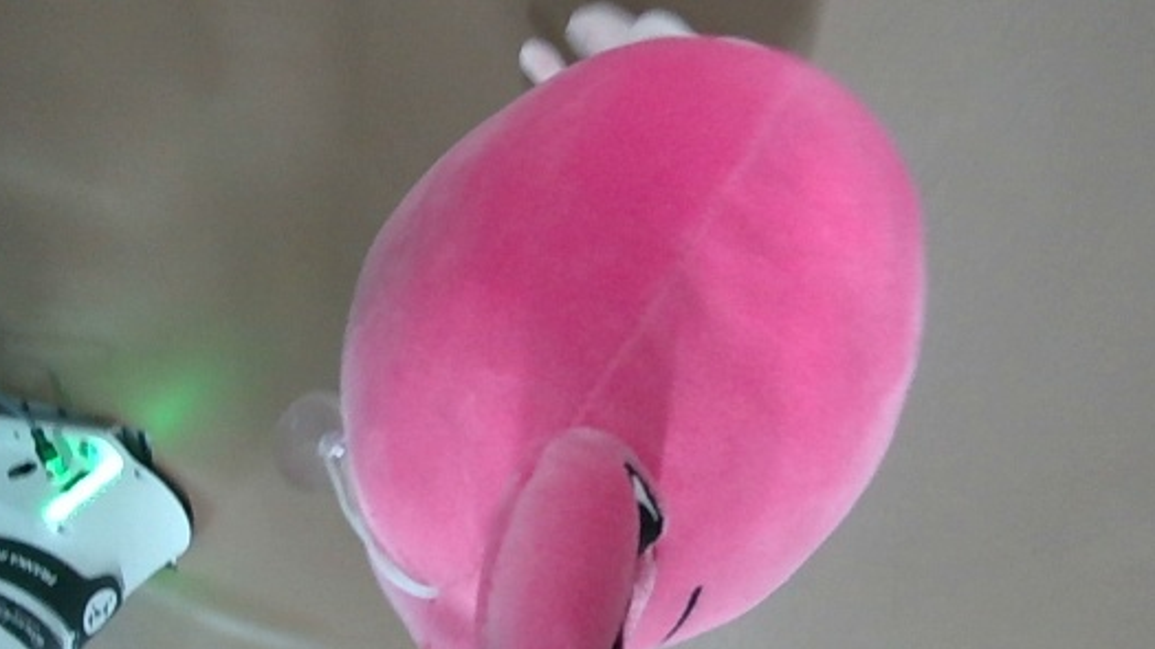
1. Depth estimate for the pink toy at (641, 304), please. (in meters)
Maybe 0.172 meters.
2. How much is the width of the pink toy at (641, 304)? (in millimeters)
The pink toy at (641, 304): about 159 millimeters.
